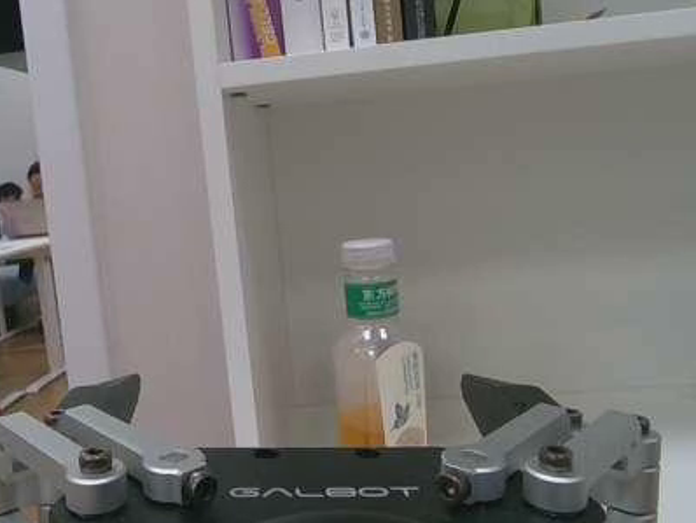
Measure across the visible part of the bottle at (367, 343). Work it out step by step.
True size ≈ 5.9 cm
Endpoints: (336, 345), (415, 341)
Size in the image = √((415 - 336)² + (345 - 341)²) = 79 px
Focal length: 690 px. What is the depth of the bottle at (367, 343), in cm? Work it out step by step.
Depth = focal length × true size / size in the image = 690 × 5.9 / 79 = 51.5 cm
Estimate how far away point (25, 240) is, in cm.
405.5
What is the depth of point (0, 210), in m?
4.486
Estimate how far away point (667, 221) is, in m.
0.691
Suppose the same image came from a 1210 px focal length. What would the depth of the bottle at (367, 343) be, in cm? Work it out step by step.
Depth = focal length × true size / size in the image = 1210 × 5.9 / 79 = 90.4 cm
